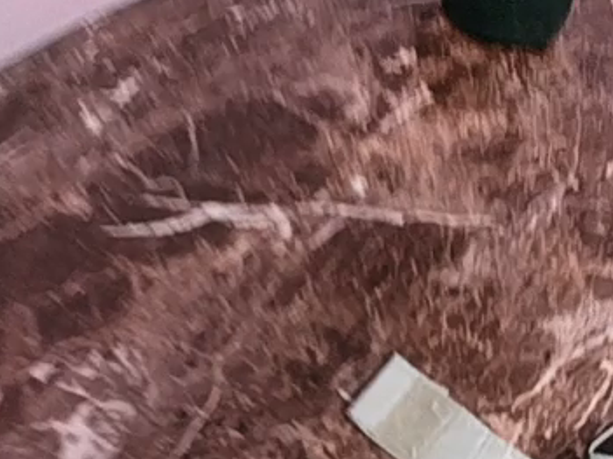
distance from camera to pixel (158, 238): 25.0 centimeters
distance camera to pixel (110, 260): 24.3 centimeters
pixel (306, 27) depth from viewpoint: 35.3 centimeters
